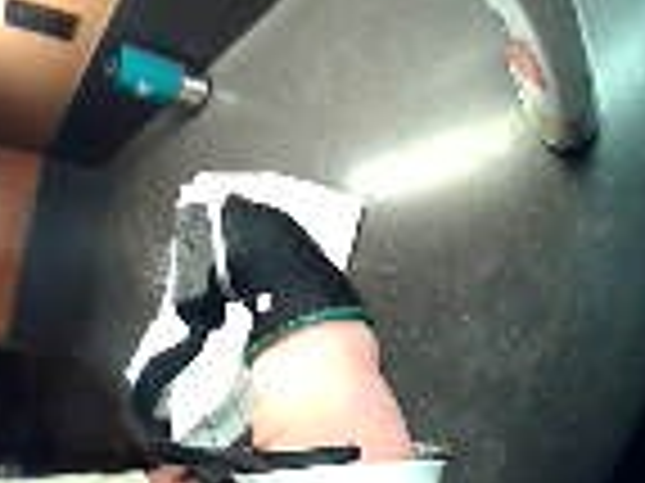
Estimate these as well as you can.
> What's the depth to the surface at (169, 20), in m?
0.424 meters.
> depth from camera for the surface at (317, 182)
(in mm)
394 millimeters.
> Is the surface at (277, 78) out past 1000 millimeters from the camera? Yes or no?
No.
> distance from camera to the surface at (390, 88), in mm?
342 millimeters.
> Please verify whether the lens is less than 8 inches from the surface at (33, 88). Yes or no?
No.
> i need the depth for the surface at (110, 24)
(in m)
0.397 meters.
